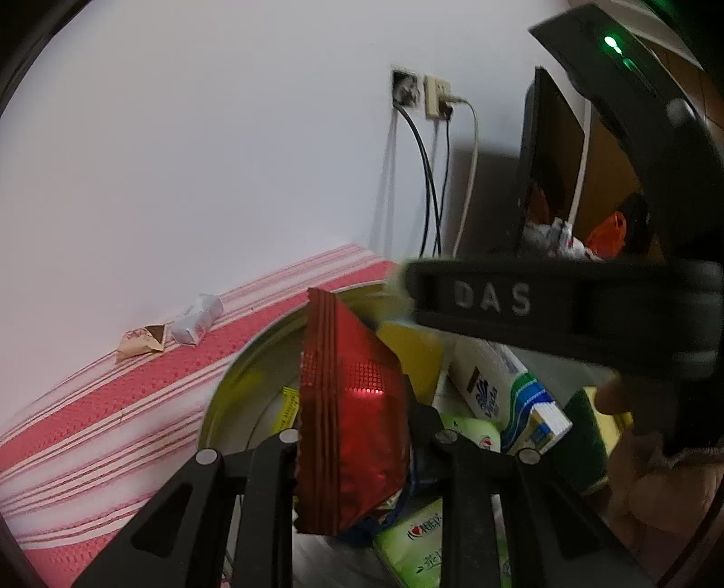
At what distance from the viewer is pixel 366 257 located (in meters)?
0.399

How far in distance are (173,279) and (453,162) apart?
22.39 inches

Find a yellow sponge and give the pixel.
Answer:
(416, 353)

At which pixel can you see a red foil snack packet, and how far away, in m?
(344, 362), 0.073 m

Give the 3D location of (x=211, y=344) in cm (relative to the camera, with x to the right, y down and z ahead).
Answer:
(-15.4, 3.4, 25.1)

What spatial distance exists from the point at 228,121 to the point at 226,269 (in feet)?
0.595

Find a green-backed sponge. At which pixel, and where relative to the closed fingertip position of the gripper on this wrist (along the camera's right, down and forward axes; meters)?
[588,434], offset (0.137, 0.041, -0.013)

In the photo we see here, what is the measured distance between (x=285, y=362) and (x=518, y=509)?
6.63 inches

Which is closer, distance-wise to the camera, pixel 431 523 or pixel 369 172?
pixel 431 523

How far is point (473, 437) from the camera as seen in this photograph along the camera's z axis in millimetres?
143

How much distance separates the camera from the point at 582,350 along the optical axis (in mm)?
38

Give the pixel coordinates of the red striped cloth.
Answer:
(91, 407)

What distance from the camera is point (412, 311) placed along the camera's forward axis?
7.7 cm

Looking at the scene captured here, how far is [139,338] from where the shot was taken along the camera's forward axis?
234mm

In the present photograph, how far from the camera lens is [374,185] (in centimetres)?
42.1

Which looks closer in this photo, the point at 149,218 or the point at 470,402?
the point at 470,402

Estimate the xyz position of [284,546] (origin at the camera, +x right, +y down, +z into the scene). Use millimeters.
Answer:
(-17, 51, 43)

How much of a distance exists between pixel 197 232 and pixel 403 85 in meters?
0.392

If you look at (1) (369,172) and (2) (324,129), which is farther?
(1) (369,172)

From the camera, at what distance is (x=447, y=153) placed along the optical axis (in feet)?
1.666

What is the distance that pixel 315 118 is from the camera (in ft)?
0.977

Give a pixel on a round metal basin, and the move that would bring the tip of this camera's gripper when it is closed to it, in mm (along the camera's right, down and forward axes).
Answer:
(235, 376), offset (-75, 4, 20)
